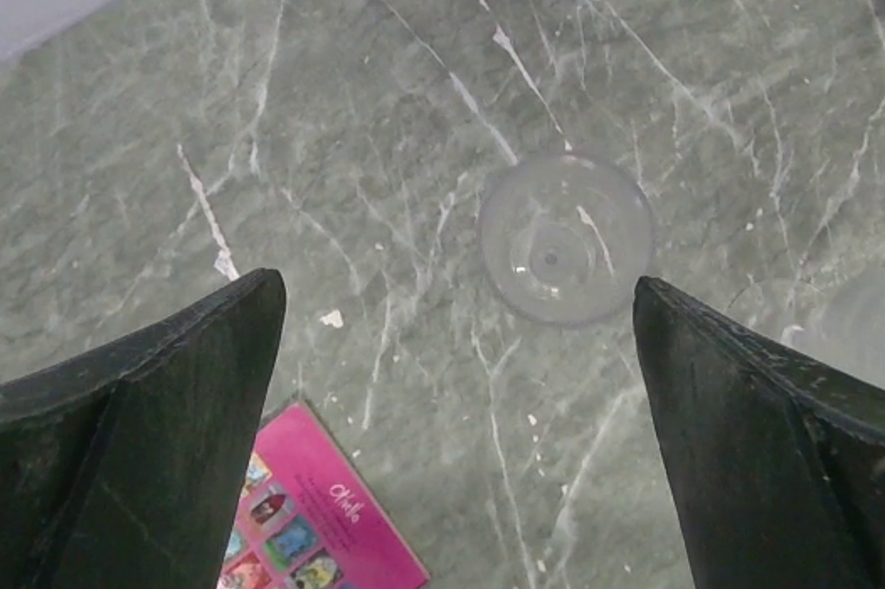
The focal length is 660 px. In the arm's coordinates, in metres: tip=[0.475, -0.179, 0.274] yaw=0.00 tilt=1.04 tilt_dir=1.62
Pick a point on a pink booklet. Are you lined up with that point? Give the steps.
Pink booklet: at (313, 541)
Spot straight below the gripper: (508, 306)
Offset right in the picture: about -0.117 m
Offset up in the picture: about -0.138 m
Picture right, in the arm's axes = (cos(yaw), sin(yaw)) = (cos(0.00), sin(0.00)) = (1.000, 0.000)
Picture up, in the arm's axes = (-sin(yaw), cos(yaw)) = (0.000, 1.000)
Move = offset right * picture right + offset up * picture up = -0.117 * (1.000, 0.000) + (-0.138) * (0.000, 1.000) = (-0.117, -0.138) m
Goal = tip + move = (0.475, -0.179) + (-0.117, -0.138) = (0.358, -0.317) m
Length of the move = sqrt((-0.117)^2 + (-0.138)^2) = 0.181 m
Lined up (within 0.02 m)? 0.181 >= 0.02, so no
